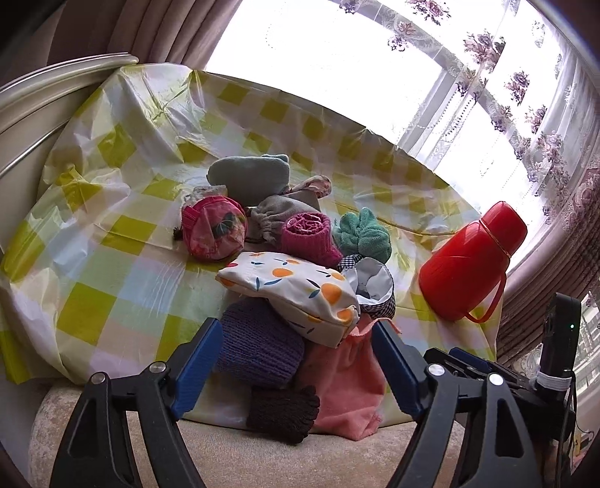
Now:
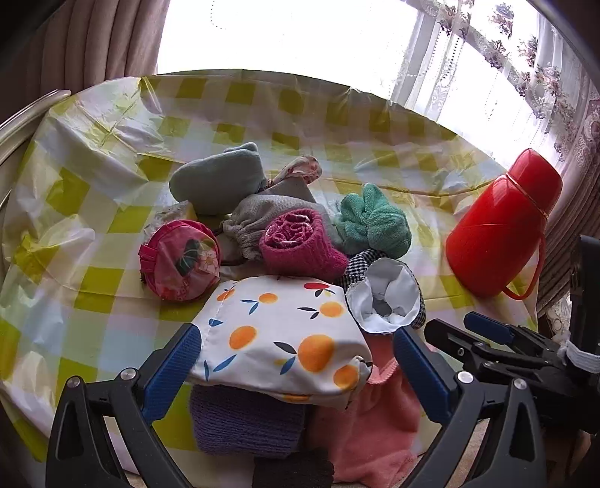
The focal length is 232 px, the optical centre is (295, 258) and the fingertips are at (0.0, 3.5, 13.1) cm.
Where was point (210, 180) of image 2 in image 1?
[246, 175]
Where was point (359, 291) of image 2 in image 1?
[350, 273]
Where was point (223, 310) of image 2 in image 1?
[261, 259]
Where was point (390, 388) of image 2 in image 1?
[364, 351]
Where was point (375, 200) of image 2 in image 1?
[368, 220]
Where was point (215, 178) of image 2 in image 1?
[250, 174]
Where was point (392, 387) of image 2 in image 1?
[365, 350]
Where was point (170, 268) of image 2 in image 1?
[207, 230]
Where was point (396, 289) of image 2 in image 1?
[375, 281]
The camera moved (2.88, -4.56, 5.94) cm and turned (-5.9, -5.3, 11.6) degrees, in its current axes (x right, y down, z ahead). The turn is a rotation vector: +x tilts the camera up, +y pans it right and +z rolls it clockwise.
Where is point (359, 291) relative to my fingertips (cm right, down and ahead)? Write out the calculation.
In image 1: (350, 273)
Lens distortion: small
Without the rotation = (350, 273) rotated by (5.9, 5.3, -11.6) degrees = (373, 235)
Parallax in y = 235 - 291 = -56 px
Pixels from centre = 235 - 258 = -23 px
Depth = (focal length * move down - pixels from centre * move ahead) / parallax = (232 * (-4.56) - (-23) * 5.94) / (-56) = (-1057.92 - (-136.62)) / (-56) = -921.3 / (-56) = 16.5 cm
Right of the camera ~ 4.7 cm
Down from the camera ~ 2.4 cm
Offset = (right, down, depth) - fingertips = (4.7, 2.4, 16.5) - (0.0, 3.5, 13.1) = (4.7, -1.1, 3.4) cm
Would the fingertips close on that exact spot? no
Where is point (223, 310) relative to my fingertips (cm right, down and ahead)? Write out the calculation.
In image 1: (261, 259)
Lens distortion: small
Without the rotation = (261, 259) rotated by (5.9, 5.3, -11.6) degrees = (281, 240)
Parallax in y = 240 - 310 = -70 px
Pixels from centre = 240 - 258 = -18 px
Depth = (focal length * move down - pixels from centre * move ahead) / parallax = (232 * (-4.56) - (-18) * 5.94) / (-70) = (-1057.92 - (-106.92)) / (-70) = -951 / (-70) = 13.6 cm
Right of the camera ~ -4.5 cm
Down from the camera ~ 3.2 cm
Offset = (right, down, depth) - fingertips = (-4.5, 3.2, 13.6) - (0.0, 3.5, 13.1) = (-4.5, -0.3, 0.5) cm
Would the fingertips close on that exact spot? maybe
